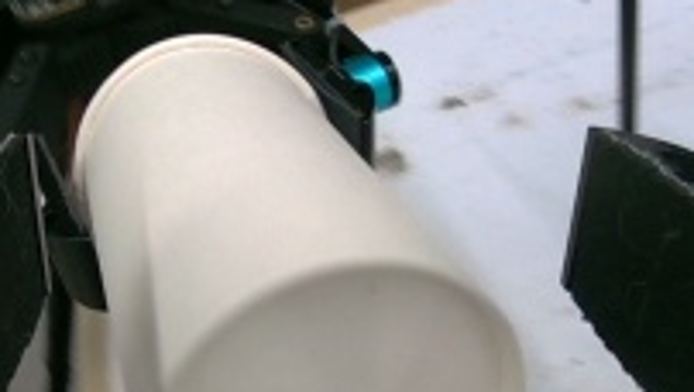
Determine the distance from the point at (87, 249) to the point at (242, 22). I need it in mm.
About 82 mm, straight-line.

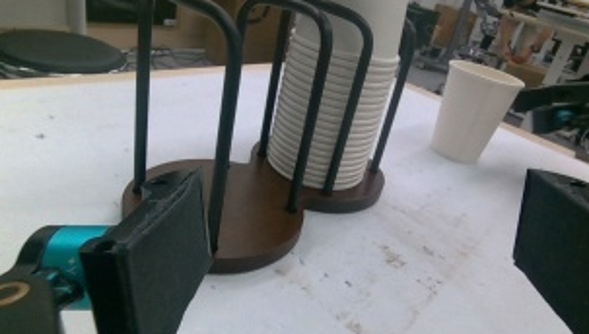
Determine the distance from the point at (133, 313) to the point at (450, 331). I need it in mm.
About 194 mm, straight-line.

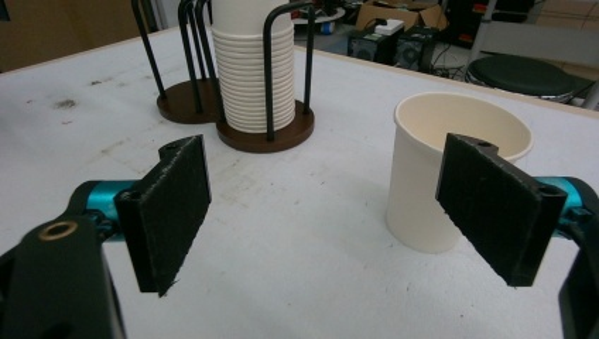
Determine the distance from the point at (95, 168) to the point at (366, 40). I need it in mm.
About 1518 mm, straight-line.

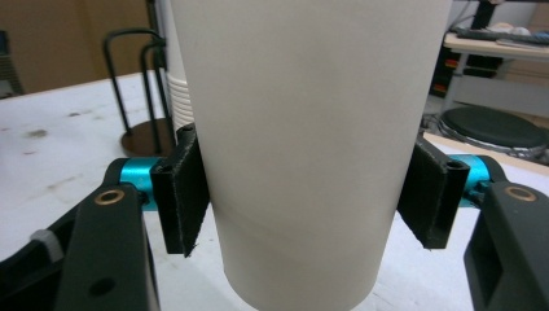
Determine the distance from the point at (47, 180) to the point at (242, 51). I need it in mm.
About 322 mm, straight-line.

